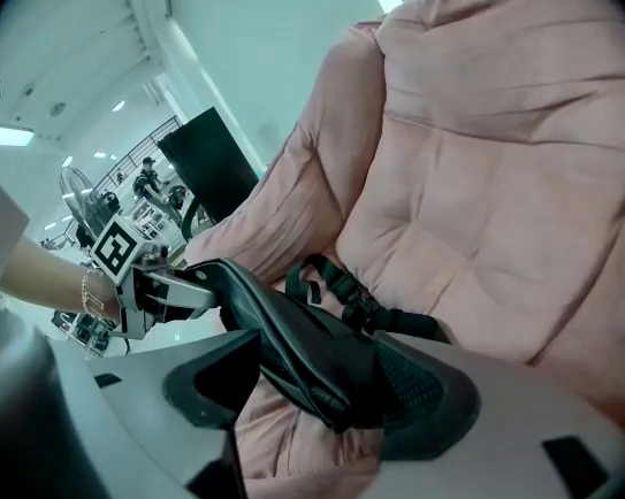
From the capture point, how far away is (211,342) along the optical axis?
65 mm

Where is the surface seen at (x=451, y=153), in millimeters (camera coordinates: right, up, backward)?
(179, 123, -170)

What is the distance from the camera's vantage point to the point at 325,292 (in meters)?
0.344

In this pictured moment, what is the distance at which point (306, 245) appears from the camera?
364 millimetres

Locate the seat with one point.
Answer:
[496,184]

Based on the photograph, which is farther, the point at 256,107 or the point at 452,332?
the point at 256,107

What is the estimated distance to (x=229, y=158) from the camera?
36.81 inches

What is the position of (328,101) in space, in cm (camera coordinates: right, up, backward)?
(3.0, 27.8, -26.6)

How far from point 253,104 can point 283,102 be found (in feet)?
1.333

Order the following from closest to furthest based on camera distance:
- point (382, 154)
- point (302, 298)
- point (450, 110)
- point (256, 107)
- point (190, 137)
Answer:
point (450, 110)
point (382, 154)
point (302, 298)
point (190, 137)
point (256, 107)

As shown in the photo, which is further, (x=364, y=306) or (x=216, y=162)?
(x=216, y=162)

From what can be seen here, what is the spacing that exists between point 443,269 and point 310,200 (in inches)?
10.19

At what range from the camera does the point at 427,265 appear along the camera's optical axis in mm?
215

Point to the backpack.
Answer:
[302, 351]

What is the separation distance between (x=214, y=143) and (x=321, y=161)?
3.030ft

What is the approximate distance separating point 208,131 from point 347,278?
3.667ft

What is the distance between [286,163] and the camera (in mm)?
341

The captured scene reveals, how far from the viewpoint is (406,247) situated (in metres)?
0.248

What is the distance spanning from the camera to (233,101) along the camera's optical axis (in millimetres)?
1163
